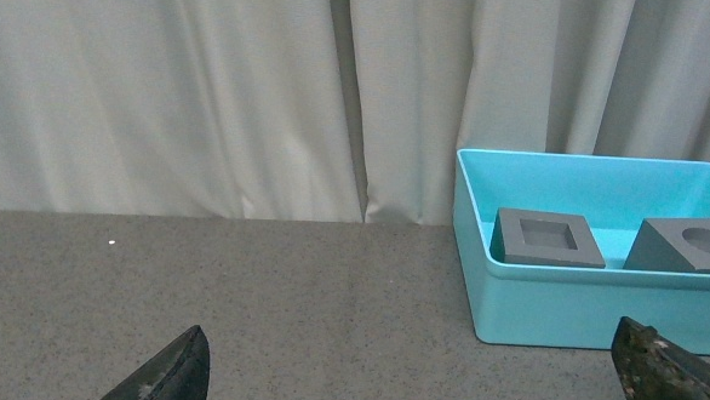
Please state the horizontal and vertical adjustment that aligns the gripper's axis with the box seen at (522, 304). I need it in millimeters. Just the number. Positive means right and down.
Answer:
+136, +191
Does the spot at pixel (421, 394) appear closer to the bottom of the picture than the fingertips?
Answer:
yes
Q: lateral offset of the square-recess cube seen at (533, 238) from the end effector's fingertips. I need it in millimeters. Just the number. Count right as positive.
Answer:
+167
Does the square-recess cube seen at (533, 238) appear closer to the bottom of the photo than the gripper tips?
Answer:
no
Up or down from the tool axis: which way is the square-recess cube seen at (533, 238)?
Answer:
down
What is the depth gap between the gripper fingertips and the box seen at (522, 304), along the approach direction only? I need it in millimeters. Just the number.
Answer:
267
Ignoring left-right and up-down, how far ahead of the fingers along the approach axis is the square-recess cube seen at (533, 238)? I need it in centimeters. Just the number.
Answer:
34.9
